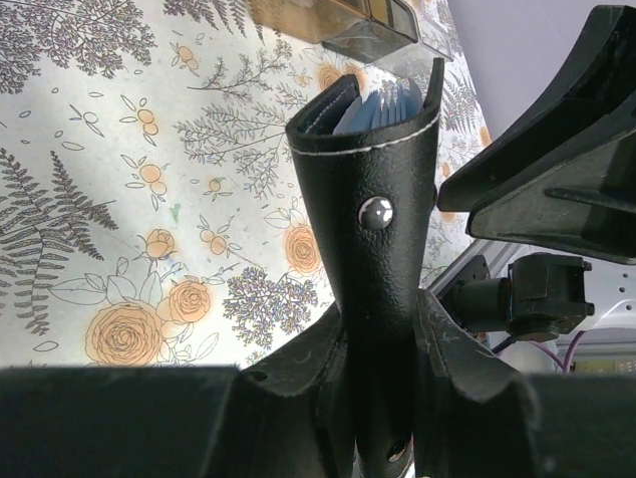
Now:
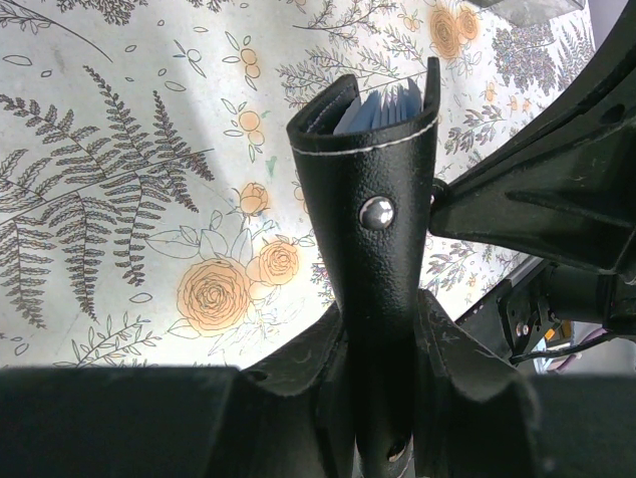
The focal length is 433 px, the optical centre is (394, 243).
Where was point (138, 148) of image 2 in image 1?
[37, 204]
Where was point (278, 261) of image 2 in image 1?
[188, 300]
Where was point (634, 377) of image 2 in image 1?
on the gripper
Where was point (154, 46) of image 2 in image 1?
[50, 111]
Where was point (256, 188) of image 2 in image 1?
[161, 234]
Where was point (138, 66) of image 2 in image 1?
[34, 130]
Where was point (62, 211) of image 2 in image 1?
out of view
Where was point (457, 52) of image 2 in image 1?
hidden
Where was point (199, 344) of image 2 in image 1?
hidden
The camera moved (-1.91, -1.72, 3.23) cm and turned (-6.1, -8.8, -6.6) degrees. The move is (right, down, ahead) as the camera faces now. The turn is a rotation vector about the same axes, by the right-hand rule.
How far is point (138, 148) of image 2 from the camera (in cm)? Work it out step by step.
Match in image 1: (37, 204)
Lens distortion: small
Corrected for the turn = (37, 204) rotated by (6.1, 8.8, 6.6) degrees = (140, 129)
Parallax in y = 129 - 148 = -19 px
Pixels from centre = 129 - 243 = -114 px
Depth = (focal length * move down - pixels from centre * move ahead) / parallax = (433 * (-1.72) - (-114) * 3.23) / (-19) = (-744.76 - (-368.22)) / (-19) = -376.54 / (-19) = 19.8 cm
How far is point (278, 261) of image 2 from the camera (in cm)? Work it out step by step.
Match in image 1: (188, 300)
Lens distortion: small
Corrected for the turn = (188, 300) rotated by (6.1, 8.8, 6.6) degrees = (263, 233)
Parallax in y = 233 - 261 = -28 px
Pixels from centre = 233 - 243 = -10 px
Depth = (focal length * move down - pixels from centre * move ahead) / parallax = (433 * (-1.72) - (-10) * 3.23) / (-28) = (-744.76 - (-32.3)) / (-28) = -712.46 / (-28) = 25.4 cm
